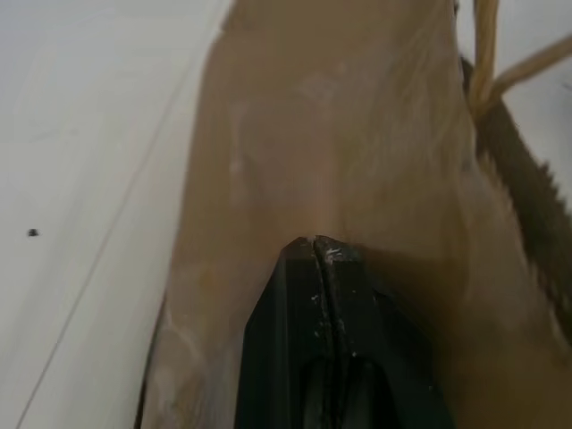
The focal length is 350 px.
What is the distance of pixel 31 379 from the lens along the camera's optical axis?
164 millimetres

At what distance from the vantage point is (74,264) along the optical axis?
0.19 metres

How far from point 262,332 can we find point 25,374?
0.536 ft

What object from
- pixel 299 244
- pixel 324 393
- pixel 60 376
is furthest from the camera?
pixel 60 376

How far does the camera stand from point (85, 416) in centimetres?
15.5

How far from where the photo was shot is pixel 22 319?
0.578ft

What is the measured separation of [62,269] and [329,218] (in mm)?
156

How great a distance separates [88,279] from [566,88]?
0.892ft

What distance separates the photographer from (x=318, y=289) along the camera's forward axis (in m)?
0.07

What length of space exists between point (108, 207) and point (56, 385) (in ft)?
0.31

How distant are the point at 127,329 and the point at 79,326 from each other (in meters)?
0.03

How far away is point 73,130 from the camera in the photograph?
0.758 ft

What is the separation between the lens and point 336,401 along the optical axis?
60mm

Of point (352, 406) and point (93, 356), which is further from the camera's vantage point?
point (93, 356)

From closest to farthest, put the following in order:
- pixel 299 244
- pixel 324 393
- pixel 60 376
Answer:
pixel 324 393 < pixel 299 244 < pixel 60 376

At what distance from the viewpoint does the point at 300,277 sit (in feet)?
0.23

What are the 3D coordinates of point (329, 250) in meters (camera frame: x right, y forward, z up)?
(0.010, 0.079, -0.008)

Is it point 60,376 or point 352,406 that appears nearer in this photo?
point 352,406

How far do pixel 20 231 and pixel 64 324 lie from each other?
6.5cm

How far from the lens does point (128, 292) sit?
0.591ft

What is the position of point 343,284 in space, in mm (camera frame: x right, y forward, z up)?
(11, 68, -13)

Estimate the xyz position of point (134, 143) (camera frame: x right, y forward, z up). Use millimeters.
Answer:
(-96, 225, 47)

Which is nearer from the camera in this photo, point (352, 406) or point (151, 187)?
point (352, 406)
